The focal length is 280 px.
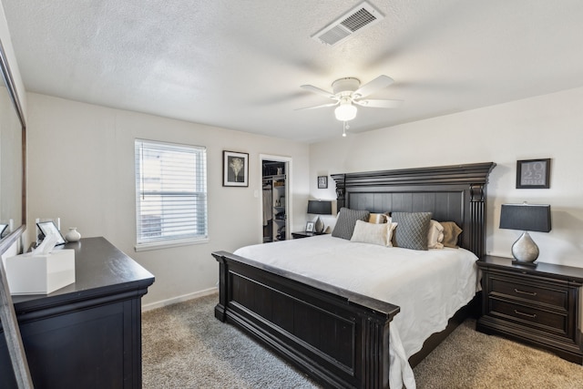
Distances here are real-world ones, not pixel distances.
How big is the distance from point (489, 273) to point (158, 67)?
357cm

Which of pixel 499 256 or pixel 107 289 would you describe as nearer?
pixel 107 289

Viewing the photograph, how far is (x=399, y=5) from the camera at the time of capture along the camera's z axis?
4.77 ft

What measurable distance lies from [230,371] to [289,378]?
0.47 m

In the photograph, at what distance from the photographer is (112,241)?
10.3 ft

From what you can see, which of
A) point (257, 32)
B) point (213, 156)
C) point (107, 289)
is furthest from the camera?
point (213, 156)

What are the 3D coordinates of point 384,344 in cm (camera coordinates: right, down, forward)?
(54, 87, 159)

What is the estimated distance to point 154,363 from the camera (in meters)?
2.26

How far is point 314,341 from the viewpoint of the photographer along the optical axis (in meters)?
2.05

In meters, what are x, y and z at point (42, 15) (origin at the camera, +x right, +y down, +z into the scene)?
(-1.40, -1.01, 1.54)

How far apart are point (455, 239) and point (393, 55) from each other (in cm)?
229

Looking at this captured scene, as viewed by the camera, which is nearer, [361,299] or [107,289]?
[107,289]

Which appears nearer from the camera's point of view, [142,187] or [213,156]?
[142,187]

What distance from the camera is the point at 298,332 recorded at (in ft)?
7.16

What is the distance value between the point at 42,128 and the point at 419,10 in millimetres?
3386

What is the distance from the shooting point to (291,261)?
2531 millimetres

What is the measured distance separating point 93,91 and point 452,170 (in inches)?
155

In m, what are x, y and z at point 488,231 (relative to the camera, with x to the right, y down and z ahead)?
(2.25, 0.43, 3.13)

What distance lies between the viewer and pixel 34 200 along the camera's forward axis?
265 centimetres

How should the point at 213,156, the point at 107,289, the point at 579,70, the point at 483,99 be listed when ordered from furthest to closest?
the point at 213,156 > the point at 483,99 > the point at 579,70 > the point at 107,289

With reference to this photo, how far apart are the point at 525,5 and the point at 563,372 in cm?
265

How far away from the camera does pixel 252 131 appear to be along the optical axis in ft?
14.0

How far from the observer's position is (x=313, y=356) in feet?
6.66
